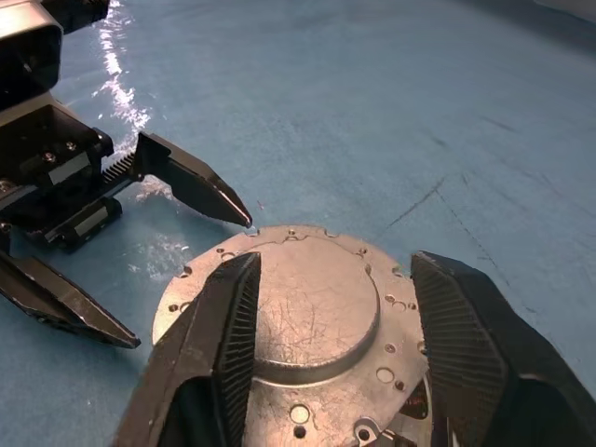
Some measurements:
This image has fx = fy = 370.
Say the depth of point [446, 401].
roughly 8.0 cm
Say the depth of point [124, 106].
roughly 26.7 cm
Say the depth of point [68, 128].
roughly 14.8 cm
Say the depth of point [454, 80].
roughly 31.5 cm
Say the depth of point [320, 249].
roughly 11.9 cm
Say the depth of point [361, 433].
roughly 8.6 cm
Estimate how far from the lens point [273, 235] is.
roughly 13.3 cm
